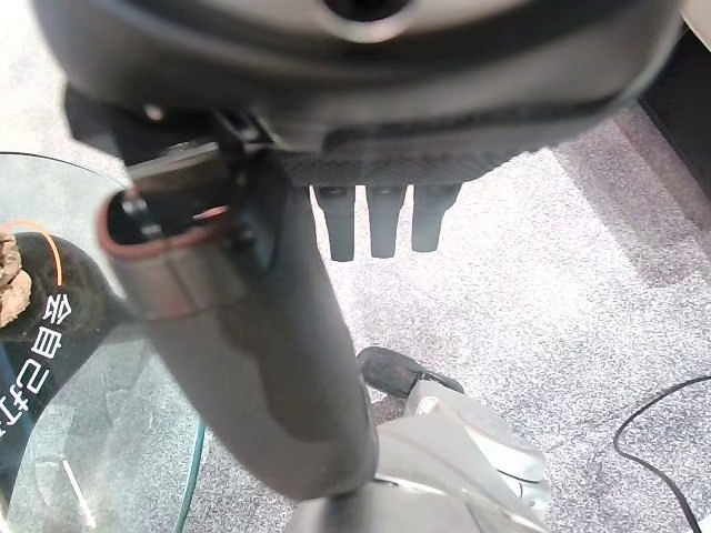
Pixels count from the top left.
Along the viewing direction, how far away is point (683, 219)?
53.1 cm

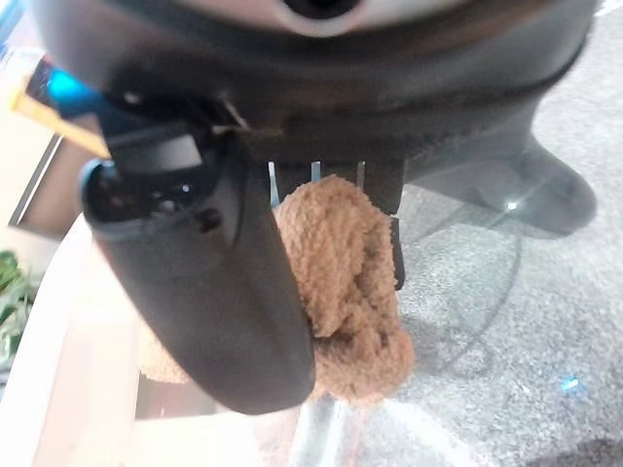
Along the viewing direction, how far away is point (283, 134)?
5.5 cm

